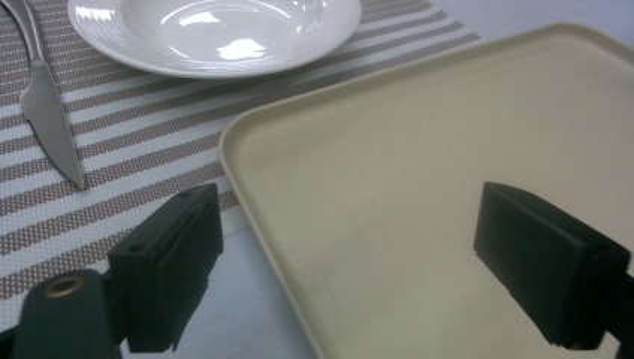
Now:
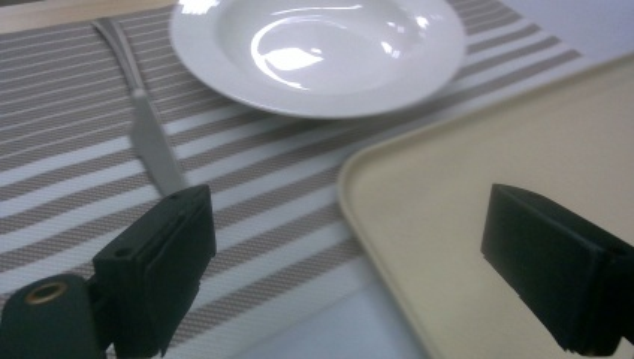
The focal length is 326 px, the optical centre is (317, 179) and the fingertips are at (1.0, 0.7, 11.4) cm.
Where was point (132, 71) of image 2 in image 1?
[36, 43]
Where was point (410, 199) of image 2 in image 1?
[294, 157]
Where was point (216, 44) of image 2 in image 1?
[117, 18]
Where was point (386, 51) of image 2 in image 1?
[291, 27]
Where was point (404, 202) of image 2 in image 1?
[287, 160]
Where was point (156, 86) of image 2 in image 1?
[60, 59]
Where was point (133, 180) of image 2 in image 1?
[18, 142]
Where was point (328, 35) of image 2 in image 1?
[237, 17]
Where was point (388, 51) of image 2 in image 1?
[293, 27]
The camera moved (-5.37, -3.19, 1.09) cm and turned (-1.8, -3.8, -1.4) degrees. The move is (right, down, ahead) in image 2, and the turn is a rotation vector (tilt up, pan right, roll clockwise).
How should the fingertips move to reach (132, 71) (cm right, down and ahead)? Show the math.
In image 1: (36, 43)
Lens distortion: small
Without the rotation = (36, 43) rotated by (1.8, 3.8, 1.4) degrees = (72, 32)
Shift in x = 72 - 132 = -60 px
Pixels from centre = 72 - 317 = -245 px
Depth = (focal length × move right - pixels from centre × move ahead) / shift = (326 × (-5.37) - (-245) × 1.09) / (-60) = (-1750.62 - (-267.05)) / (-60) = -1483.57 / (-60) = 24.7 cm
Right of the camera = (x - centre x) × depth / focal length = (132 - 317) × 24.7 / 326 = -14.0 cm
Down from the camera = (y - centre y) × depth / focal length = (71 - 179) × 24.7 / 326 = -8.2 cm
From the fingertips = (right, down, depth) - fingertips = (-14.0, -8.2, 24.7) - (1.0, 0.7, 11.4) = (-15.0, -8.9, 13.3) cm
Would closing now pinch that exact spot? no
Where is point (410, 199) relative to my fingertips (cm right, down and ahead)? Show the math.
In image 1: (294, 157)
Lens distortion: small
Without the rotation = (294, 157) rotated by (1.8, 3.8, 1.4) degrees = (316, 146)
Shift in x = 316 - 410 = -94 px
Pixels from centre = 316 - 317 = -1 px
Depth = (focal length × move right - pixels from centre × move ahead) / shift = (326 × (-5.37) - (-1) × 1.09) / (-94) = (-1750.62 - (-1.09)) / (-94) = -1749.53 / (-94) = 18.6 cm
Right of the camera = (x - centre x) × depth / focal length = (410 - 317) × 18.6 / 326 = 5.3 cm
Down from the camera = (y - centre y) × depth / focal length = (199 - 179) × 18.6 / 326 = 1.1 cm
From the fingertips = (right, down, depth) - fingertips = (5.3, 1.1, 18.6) - (1.0, 0.7, 11.4) = (4.3, 0.4, 7.2) cm
Would closing now pinch that exact spot? no
